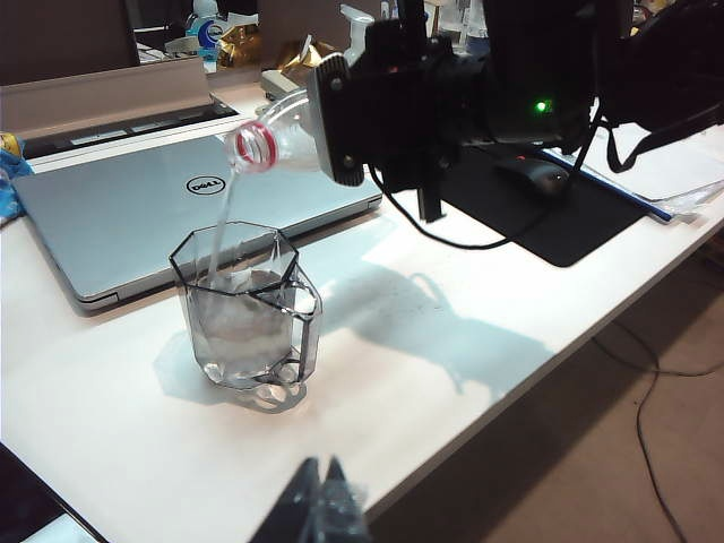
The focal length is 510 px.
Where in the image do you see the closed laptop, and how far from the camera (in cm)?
(170, 215), 50.6 cm

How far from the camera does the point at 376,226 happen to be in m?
0.562

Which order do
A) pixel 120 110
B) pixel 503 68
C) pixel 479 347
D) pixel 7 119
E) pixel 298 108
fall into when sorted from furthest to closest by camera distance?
pixel 120 110
pixel 7 119
pixel 479 347
pixel 298 108
pixel 503 68

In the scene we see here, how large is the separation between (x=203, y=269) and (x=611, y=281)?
15.53 inches

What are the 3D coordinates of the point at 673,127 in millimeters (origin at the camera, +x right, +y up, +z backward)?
(160, 77, -274)

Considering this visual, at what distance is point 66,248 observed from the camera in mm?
453

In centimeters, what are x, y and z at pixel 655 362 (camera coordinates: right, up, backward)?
(80.3, -25.4, -146.1)

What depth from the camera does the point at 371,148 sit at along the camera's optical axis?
329mm

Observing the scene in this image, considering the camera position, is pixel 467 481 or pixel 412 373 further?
pixel 467 481

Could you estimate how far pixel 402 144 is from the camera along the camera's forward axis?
1.108ft

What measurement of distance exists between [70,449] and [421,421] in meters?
0.232

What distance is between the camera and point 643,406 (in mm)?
1335

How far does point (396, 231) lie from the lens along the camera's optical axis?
55.7 cm

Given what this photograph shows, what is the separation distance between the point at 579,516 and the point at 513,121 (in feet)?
3.440

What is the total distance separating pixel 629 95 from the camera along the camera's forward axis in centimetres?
27.7

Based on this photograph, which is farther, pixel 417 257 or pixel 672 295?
pixel 672 295

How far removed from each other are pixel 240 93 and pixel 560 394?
1.059 m

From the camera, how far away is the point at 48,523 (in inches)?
11.28

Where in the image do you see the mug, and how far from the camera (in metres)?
[247, 308], 0.318 metres
